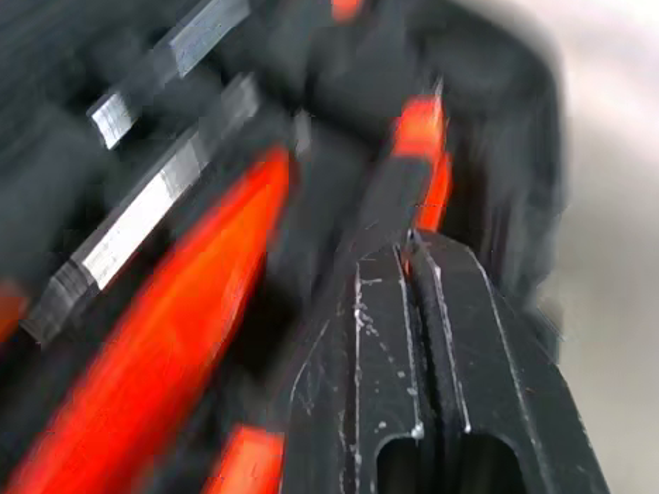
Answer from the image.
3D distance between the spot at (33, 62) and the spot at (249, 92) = 6 centimeters
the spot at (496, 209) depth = 16 centimeters
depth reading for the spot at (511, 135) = 19 centimeters
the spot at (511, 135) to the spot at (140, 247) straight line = 13 centimeters
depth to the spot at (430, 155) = 15 centimeters
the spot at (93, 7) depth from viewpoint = 16 centimeters
